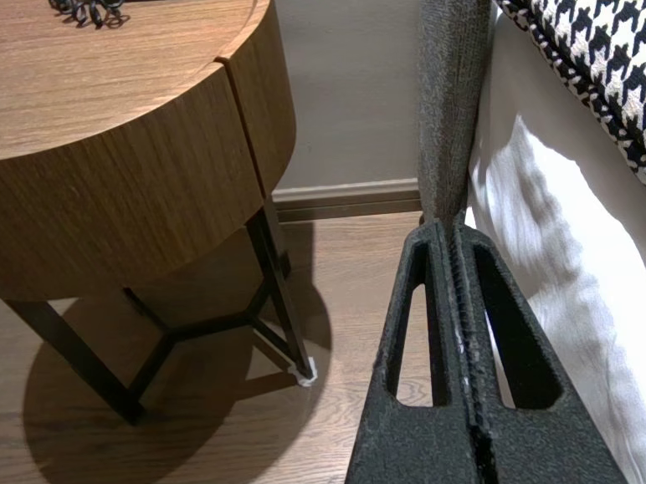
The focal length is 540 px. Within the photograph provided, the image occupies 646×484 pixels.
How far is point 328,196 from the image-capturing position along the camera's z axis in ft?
3.61

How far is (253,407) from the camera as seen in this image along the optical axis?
0.88m

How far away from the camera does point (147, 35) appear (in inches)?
18.80

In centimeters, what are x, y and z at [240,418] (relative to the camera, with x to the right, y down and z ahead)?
(-12.9, 28.2, 87.1)

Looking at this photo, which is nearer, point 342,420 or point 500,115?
point 500,115

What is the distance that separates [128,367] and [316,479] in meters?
0.38

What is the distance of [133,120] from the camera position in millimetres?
397

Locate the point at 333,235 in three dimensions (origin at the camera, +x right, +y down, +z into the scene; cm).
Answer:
(2.4, -1.3, 110.3)

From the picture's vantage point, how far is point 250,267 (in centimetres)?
106.9

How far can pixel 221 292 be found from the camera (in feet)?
3.40

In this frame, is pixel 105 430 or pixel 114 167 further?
pixel 105 430

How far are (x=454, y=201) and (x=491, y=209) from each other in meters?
0.19

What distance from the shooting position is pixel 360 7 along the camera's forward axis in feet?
2.60

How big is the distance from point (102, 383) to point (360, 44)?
625mm

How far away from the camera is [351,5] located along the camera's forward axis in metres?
0.79

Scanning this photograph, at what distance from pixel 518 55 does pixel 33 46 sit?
1.338ft

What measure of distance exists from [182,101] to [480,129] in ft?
1.03

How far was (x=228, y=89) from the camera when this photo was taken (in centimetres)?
44.7

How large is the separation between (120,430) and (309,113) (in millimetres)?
600

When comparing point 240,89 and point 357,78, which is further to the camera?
point 357,78

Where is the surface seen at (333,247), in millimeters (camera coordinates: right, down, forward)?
(23, 13, 1080)
